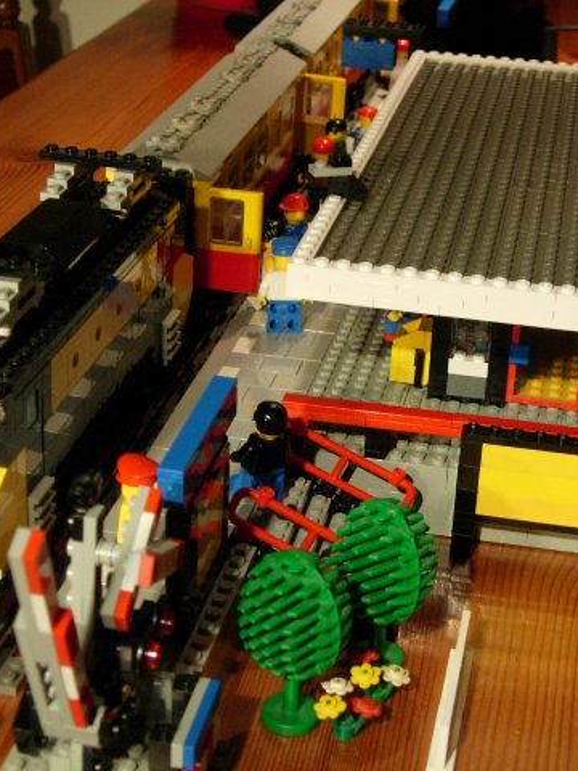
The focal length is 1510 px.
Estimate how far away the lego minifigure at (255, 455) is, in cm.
56.5
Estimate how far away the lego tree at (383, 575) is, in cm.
49.5
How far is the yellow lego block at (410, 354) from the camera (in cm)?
64.0
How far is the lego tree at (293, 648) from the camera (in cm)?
46.5
